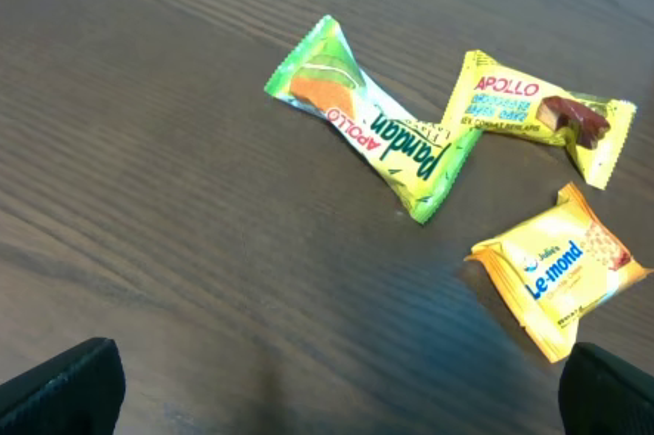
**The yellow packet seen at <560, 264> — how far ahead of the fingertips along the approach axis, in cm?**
approximately 11.2 cm

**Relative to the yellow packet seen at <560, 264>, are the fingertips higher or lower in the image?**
lower

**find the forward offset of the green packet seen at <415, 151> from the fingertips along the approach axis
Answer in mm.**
approximately 155 mm

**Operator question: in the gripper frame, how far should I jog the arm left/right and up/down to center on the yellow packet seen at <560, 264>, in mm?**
right by 101 mm; down by 52 mm

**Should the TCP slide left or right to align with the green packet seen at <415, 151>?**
right

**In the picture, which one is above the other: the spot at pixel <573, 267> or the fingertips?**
the spot at pixel <573, 267>

